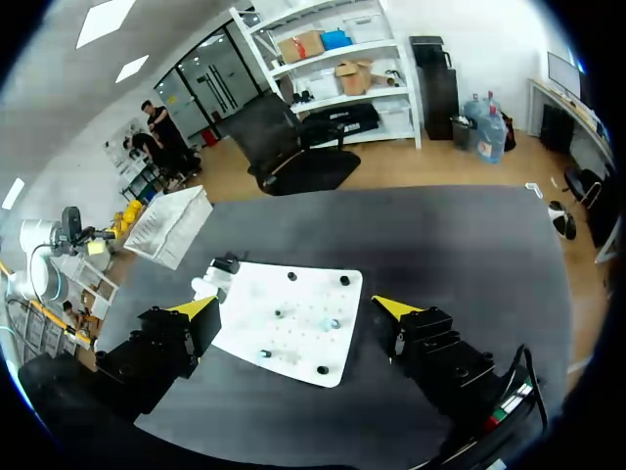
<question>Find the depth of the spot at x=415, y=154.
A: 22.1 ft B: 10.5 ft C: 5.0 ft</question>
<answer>C</answer>
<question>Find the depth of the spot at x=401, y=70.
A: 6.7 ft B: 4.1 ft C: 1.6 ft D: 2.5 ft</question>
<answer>B</answer>
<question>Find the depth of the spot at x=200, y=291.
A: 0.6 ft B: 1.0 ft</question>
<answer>B</answer>
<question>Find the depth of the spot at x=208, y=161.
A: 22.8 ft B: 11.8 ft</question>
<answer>B</answer>
